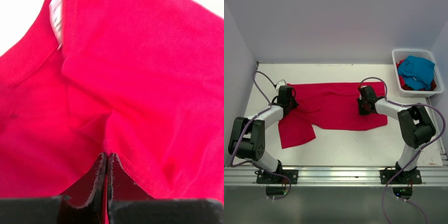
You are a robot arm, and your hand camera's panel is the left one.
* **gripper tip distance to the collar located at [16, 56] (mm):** 117
